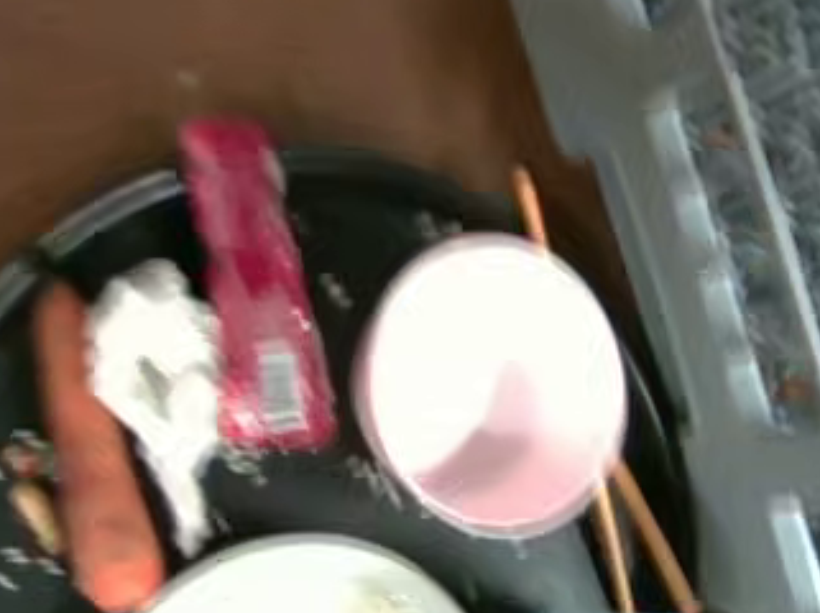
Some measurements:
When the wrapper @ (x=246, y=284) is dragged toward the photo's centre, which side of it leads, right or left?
right
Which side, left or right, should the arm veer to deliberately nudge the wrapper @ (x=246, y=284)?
left
